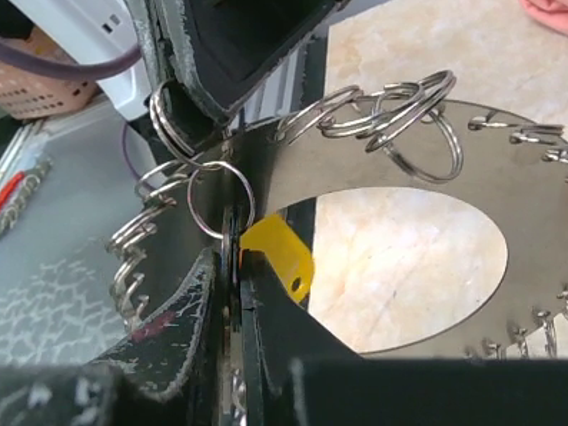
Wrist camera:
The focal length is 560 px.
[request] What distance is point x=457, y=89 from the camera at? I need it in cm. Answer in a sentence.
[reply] From the lens, point x=457, y=89 is about 51.7 cm away.
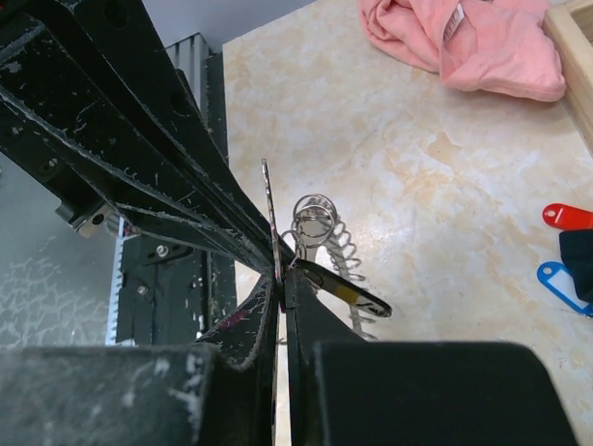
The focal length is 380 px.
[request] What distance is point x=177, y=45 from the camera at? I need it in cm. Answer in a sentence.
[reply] From the lens, point x=177, y=45 is about 64.7 cm away.
